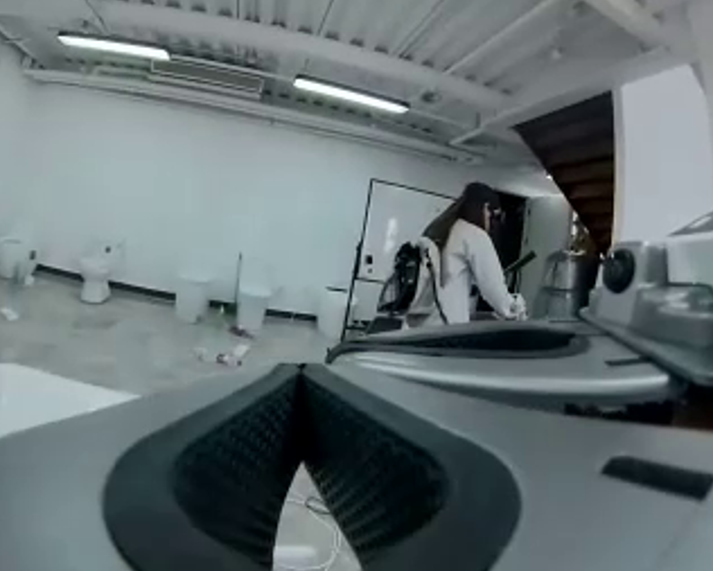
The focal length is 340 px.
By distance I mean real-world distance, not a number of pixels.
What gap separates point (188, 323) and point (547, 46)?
4220mm

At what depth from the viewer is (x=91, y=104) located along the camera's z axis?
304.3cm

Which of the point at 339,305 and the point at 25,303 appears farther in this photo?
the point at 339,305

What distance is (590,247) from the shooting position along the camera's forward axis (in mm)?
4495

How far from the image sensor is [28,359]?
1.68 m

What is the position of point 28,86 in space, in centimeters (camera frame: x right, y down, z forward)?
(-412.1, -231.6, 256.3)

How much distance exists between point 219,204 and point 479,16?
3.40 m

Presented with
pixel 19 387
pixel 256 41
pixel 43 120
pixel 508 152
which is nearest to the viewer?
pixel 19 387

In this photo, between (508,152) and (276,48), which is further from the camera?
(508,152)

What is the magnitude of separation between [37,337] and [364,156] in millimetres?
4135

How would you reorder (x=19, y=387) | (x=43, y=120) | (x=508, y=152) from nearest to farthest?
(x=19, y=387) → (x=43, y=120) → (x=508, y=152)

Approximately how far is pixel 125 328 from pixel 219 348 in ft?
3.01

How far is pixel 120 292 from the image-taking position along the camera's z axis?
142.47 inches

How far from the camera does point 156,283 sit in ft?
12.50

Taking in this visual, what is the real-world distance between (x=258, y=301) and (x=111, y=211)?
2176mm

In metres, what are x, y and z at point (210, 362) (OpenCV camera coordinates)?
(-1.159, 0.667, 2.659)

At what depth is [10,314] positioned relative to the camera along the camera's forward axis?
2.03m

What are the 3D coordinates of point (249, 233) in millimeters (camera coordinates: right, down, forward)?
(-1329, -623, 4060)

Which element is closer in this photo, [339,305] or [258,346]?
[258,346]

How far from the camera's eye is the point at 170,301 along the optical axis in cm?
389.5

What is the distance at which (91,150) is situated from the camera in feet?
10.42

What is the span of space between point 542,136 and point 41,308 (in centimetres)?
547.8

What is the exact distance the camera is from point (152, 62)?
2756mm
